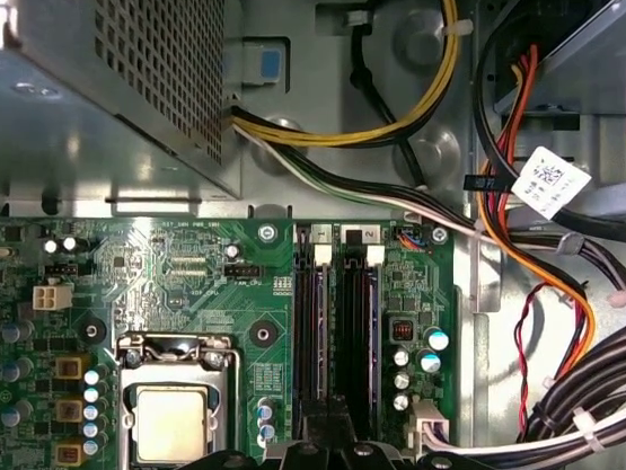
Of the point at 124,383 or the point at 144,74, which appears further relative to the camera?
the point at 124,383

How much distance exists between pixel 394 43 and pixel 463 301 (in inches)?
4.65

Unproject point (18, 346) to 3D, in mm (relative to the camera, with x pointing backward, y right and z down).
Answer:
(-189, -129, 49)

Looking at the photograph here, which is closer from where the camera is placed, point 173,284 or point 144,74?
point 144,74

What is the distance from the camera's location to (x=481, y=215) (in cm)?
16.9

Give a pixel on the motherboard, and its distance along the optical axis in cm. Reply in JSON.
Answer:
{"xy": [199, 285], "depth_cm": 18.9}

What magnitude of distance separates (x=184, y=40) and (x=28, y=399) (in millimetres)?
168

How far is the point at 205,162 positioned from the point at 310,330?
0.076 meters

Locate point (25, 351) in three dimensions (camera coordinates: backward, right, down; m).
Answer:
(-0.189, -0.126, 0.051)

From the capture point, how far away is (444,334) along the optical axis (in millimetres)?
181

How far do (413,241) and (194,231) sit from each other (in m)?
0.093

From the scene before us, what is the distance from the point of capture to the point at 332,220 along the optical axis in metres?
0.185

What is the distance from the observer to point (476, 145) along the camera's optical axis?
19.6cm

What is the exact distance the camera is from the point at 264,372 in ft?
0.611

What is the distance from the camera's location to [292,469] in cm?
9.2

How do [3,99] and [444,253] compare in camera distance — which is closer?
[3,99]

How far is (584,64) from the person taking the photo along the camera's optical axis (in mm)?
146

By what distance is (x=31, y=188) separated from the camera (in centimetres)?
16.7
